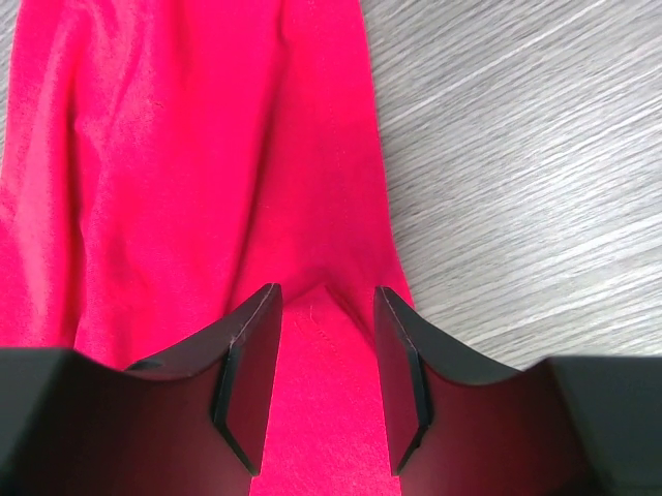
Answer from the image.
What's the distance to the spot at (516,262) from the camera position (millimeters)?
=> approx. 150 mm
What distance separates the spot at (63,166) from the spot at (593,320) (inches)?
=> approx. 8.6 in
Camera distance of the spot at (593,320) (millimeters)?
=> approx. 150 mm
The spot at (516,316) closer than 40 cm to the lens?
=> yes
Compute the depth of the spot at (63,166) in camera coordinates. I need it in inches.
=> approx. 6.5 in
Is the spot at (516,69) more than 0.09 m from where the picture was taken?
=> yes
